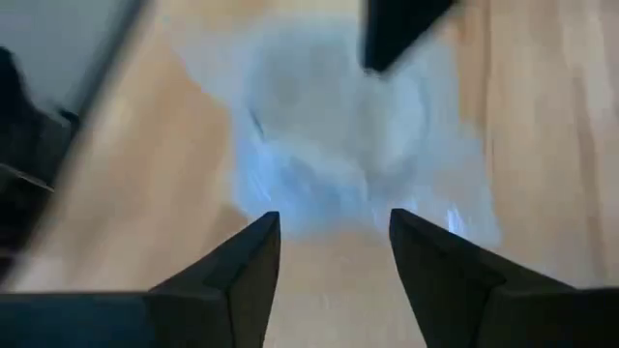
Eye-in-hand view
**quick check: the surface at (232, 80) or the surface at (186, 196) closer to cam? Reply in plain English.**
The nearer one is the surface at (186, 196).

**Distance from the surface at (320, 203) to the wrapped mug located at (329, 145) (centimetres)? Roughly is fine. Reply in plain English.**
About 5cm apart.

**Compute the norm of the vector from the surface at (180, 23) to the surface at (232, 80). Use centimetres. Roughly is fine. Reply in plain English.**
Approximately 8cm.

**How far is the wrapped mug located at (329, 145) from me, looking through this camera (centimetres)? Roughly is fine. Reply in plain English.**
Close to 26cm.

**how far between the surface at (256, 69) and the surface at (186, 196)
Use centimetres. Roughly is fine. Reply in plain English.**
I'd say 13cm.

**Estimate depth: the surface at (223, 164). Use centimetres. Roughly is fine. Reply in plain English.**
The surface at (223, 164) sits about 24cm away.

